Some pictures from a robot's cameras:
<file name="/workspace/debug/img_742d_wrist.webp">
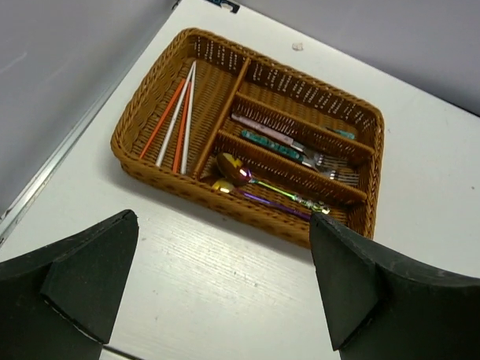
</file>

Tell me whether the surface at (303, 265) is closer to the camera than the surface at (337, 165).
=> yes
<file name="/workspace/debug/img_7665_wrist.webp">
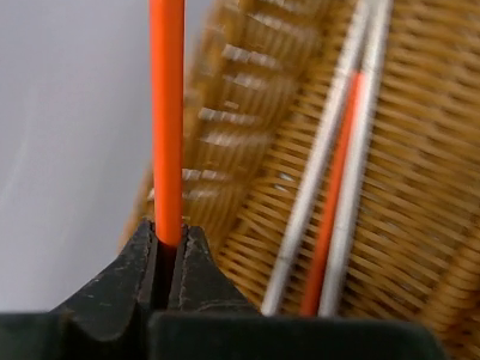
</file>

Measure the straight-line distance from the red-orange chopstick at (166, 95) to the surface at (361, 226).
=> Estimated: 13.3 cm.
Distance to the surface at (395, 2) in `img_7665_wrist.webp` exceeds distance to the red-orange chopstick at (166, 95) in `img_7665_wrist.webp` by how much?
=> 10.5 cm behind.
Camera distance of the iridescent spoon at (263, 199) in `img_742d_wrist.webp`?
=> That's 48.1 cm.
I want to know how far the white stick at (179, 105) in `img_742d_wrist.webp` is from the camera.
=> Maybe 51.5 cm.
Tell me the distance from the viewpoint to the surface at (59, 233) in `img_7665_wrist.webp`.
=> It's roughly 31.6 cm from the lens.
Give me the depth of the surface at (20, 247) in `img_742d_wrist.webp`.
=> Roughly 37.9 cm.
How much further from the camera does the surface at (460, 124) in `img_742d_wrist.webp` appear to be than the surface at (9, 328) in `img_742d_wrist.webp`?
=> Just about 64.8 cm.
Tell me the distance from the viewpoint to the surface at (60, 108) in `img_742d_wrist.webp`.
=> 45.3 cm, roughly.
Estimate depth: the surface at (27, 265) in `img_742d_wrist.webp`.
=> Maybe 7.8 cm.
